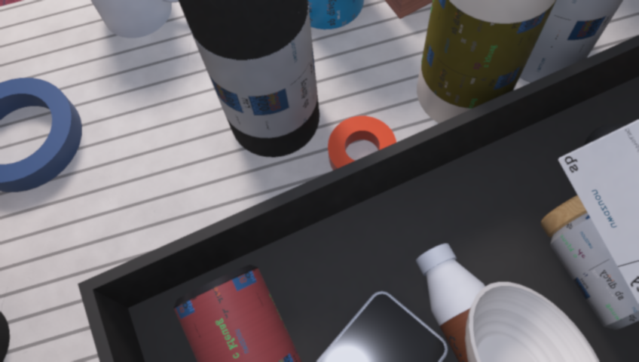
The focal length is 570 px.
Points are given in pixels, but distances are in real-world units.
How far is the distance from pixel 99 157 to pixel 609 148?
43.8 centimetres

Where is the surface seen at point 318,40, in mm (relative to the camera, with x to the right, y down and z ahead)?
(-1, -146, 587)

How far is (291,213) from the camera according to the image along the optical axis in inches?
18.03

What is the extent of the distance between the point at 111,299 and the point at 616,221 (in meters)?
0.37

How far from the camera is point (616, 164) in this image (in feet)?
1.17

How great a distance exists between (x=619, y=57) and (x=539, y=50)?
0.06 metres

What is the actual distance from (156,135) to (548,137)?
1.220 feet

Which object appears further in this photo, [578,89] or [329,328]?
[578,89]

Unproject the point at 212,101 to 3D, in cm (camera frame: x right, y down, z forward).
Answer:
(-10.6, -7.9, 56.4)

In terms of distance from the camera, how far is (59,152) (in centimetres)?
52.5

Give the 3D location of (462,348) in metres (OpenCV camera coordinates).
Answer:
(0.106, 0.124, 0.420)

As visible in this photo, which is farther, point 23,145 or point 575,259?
point 23,145

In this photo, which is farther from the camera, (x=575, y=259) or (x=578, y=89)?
(x=578, y=89)

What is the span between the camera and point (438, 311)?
435mm

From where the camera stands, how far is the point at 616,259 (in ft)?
1.23

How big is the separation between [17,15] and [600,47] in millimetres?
616

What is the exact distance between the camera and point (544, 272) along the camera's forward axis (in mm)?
475

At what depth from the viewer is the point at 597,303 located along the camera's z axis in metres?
0.43

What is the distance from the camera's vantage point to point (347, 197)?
19.02 inches

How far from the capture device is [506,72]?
452mm

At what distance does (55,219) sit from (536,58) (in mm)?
464

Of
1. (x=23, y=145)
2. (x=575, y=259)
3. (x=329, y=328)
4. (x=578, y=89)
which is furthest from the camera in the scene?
(x=23, y=145)

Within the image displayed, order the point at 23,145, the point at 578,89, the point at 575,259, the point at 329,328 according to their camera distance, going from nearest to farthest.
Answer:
1. the point at 575,259
2. the point at 329,328
3. the point at 578,89
4. the point at 23,145
